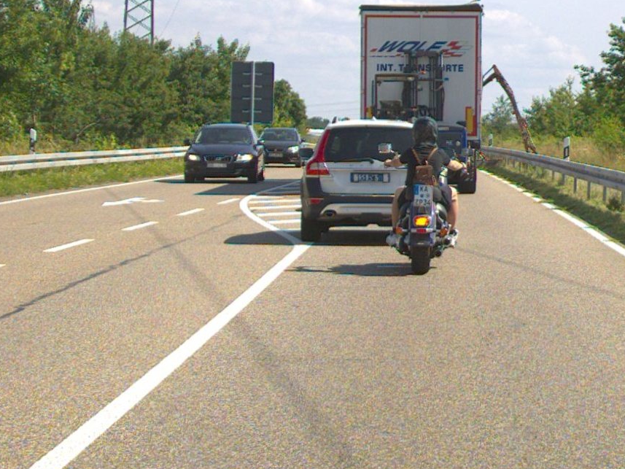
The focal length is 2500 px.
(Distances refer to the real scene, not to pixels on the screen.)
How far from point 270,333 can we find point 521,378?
3.48m

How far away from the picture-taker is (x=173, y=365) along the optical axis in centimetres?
1552

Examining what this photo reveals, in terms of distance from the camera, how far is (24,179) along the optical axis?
1996 inches

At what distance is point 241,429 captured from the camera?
40.6 feet

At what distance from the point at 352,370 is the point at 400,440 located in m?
3.25

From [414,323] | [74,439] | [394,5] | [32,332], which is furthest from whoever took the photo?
[394,5]

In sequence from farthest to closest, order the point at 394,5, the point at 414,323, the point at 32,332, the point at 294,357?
the point at 394,5, the point at 414,323, the point at 32,332, the point at 294,357

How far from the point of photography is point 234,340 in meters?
17.2

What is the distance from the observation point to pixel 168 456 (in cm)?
1137

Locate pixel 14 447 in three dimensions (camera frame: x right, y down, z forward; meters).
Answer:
(-1.36, 0.97, 11.60)

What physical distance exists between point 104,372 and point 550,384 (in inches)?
105

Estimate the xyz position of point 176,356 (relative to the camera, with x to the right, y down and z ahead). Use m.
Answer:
(-0.87, 0.77, 16.07)

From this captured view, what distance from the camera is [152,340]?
56.6 feet

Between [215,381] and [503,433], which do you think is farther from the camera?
[215,381]

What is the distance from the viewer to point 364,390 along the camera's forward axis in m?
14.2

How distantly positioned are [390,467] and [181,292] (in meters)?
11.0

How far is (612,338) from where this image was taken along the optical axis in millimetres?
17551

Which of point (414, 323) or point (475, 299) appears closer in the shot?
point (414, 323)

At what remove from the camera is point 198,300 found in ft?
69.0

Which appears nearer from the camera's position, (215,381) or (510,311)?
(215,381)

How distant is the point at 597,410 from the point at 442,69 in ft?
129

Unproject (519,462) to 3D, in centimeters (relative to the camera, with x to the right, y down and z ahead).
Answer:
(92, 101, 1114)

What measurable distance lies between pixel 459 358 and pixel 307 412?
306cm
